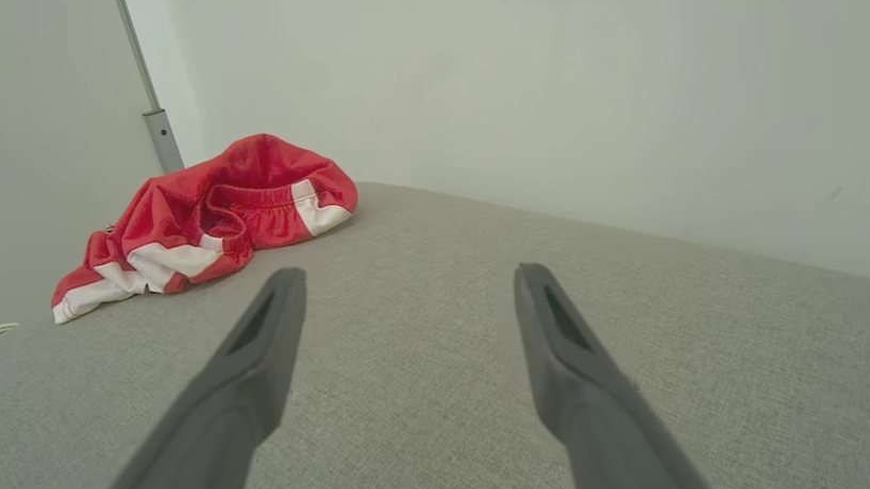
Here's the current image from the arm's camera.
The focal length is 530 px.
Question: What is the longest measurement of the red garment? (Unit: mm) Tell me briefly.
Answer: Roughly 245 mm at its longest.

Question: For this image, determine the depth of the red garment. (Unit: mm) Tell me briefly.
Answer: Estimated at 459 mm.

